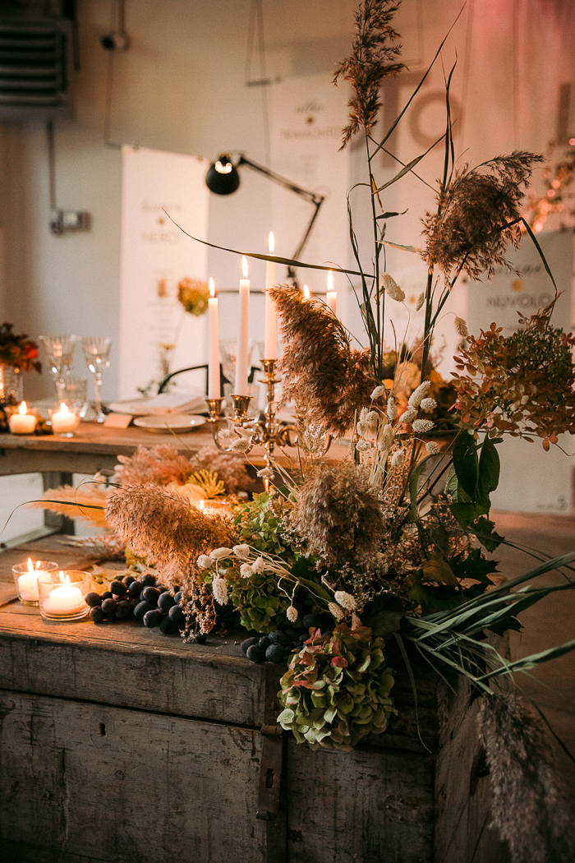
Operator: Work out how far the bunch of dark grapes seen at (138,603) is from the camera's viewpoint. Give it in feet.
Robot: around 5.2 feet
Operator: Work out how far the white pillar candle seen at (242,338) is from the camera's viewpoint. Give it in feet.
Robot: around 5.6 feet
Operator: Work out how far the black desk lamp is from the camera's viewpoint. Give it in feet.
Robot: around 11.1 feet
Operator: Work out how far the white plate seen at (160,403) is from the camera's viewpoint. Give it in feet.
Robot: around 8.6 feet
